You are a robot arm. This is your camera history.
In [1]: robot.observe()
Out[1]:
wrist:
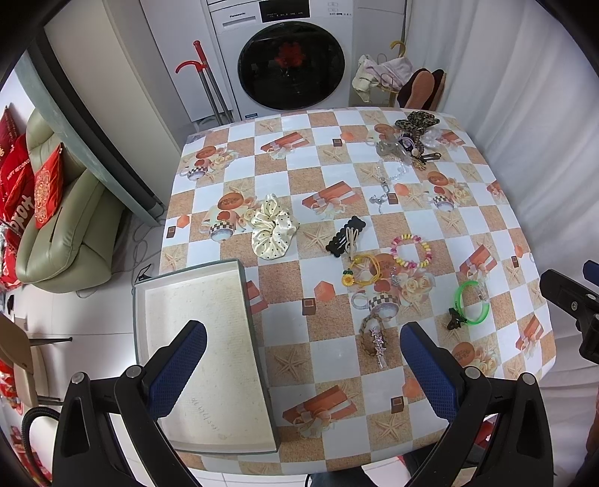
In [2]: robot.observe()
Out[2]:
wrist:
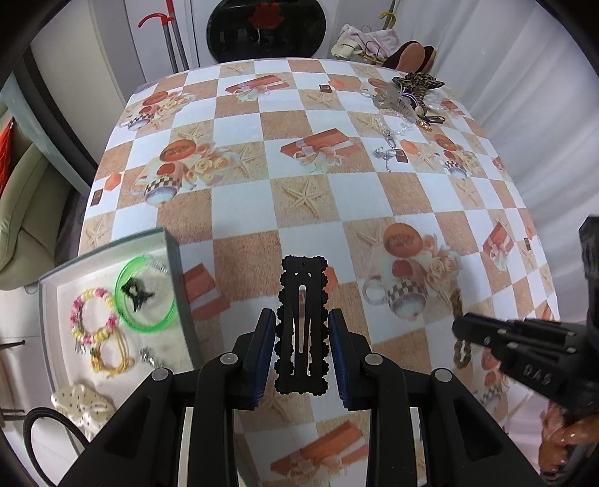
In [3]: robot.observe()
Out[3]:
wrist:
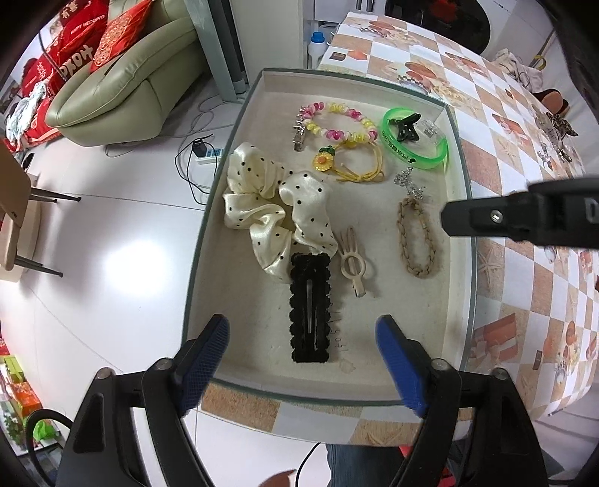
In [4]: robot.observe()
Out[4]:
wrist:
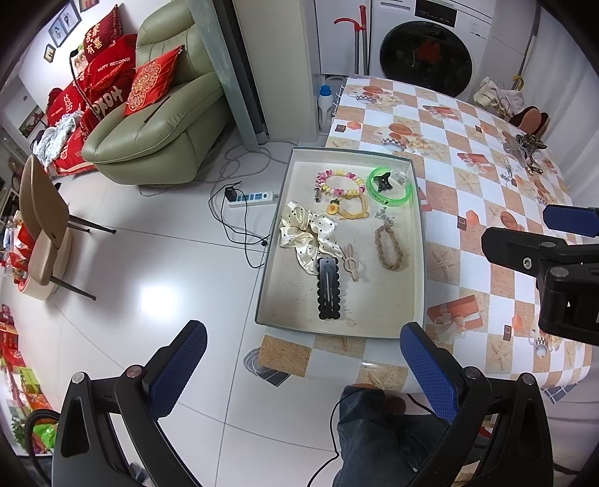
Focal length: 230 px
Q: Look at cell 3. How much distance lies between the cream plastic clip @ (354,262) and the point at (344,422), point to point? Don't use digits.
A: Thirteen centimetres.
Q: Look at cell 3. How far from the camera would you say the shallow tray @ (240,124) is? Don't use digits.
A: Seventeen centimetres.
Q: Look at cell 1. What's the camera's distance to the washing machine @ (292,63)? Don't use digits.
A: Seventy-six centimetres.
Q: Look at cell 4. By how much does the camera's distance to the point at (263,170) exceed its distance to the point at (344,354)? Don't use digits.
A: Eighty-six centimetres.
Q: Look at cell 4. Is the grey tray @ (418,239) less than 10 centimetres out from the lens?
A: No.
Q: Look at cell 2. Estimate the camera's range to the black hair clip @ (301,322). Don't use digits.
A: Thirteen centimetres.
